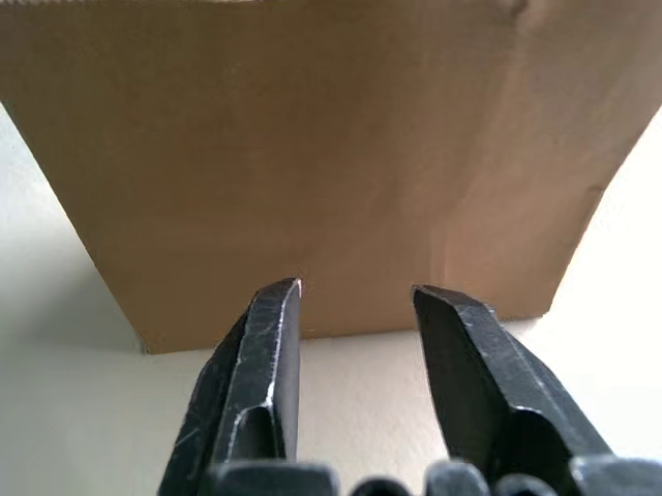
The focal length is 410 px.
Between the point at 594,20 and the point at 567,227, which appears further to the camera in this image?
the point at 567,227

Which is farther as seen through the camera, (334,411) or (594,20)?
(334,411)

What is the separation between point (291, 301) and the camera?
3.24 inches

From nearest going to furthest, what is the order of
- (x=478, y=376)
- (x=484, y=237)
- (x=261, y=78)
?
(x=478, y=376), (x=261, y=78), (x=484, y=237)

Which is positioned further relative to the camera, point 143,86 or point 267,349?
point 143,86

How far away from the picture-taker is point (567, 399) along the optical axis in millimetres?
61

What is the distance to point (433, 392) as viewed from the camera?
8.5 cm

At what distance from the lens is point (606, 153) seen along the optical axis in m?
0.116

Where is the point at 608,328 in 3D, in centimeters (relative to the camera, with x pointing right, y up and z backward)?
(11.6, -3.3, -16.5)

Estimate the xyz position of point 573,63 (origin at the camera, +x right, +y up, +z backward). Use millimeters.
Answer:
(59, 44, -95)

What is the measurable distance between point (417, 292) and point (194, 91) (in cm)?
7.0

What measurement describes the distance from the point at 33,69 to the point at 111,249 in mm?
54

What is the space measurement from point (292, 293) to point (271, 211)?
40 millimetres

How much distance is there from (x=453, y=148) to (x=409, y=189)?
16 millimetres

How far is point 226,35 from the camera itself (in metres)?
0.087

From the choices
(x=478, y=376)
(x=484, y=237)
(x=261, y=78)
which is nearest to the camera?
(x=478, y=376)

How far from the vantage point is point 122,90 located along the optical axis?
9.4cm

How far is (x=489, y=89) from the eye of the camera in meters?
0.097

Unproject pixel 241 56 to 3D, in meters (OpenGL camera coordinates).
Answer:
(-0.019, 0.042, -0.090)

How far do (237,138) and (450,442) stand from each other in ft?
0.273

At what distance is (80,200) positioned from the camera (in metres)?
0.113

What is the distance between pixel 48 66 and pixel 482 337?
106 millimetres

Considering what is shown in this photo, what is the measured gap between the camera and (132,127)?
10.0 cm
